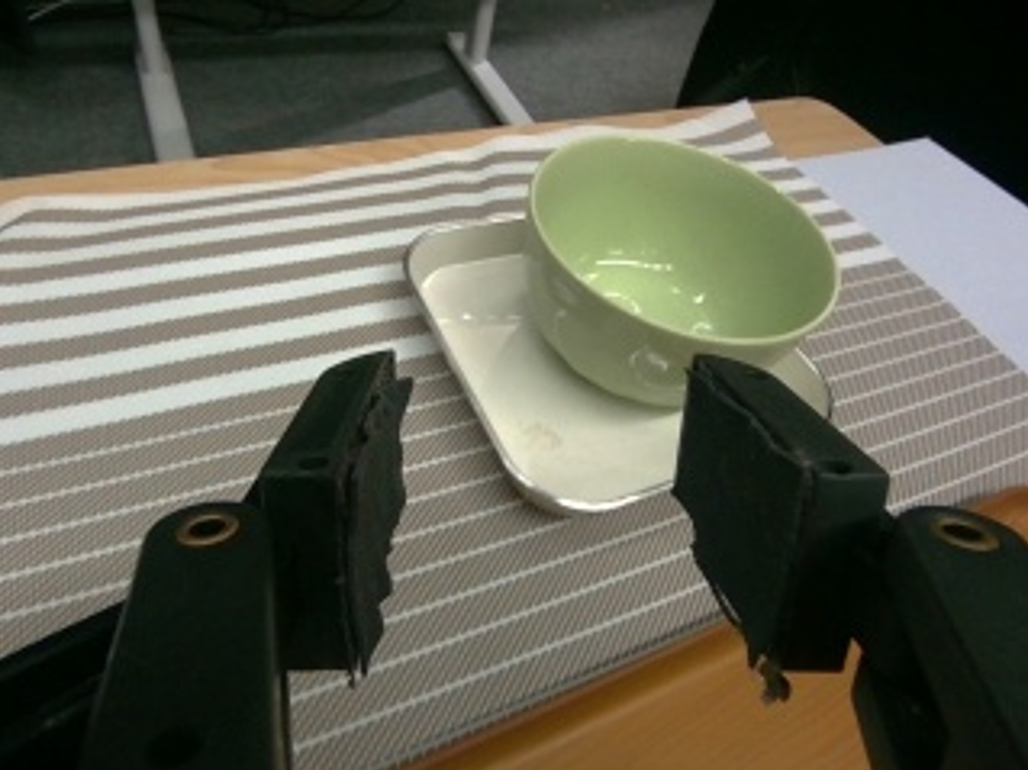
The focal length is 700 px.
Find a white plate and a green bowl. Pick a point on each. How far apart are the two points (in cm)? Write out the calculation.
White plate: pixel (584, 442), depth: about 27.1 cm
Green bowl: pixel (684, 262), depth: about 31.9 cm
Gap across the image: about 9.5 cm
Depth gap = 31.9 - 27.1 = 4.8 cm
Distance = sqrt(gap across the image^2 + depth gap^2) = sqrt(9.5^2 + 4.8^2) = 10.6 cm
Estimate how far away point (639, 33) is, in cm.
203.6
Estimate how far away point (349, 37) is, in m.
1.738
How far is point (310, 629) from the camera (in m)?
0.078
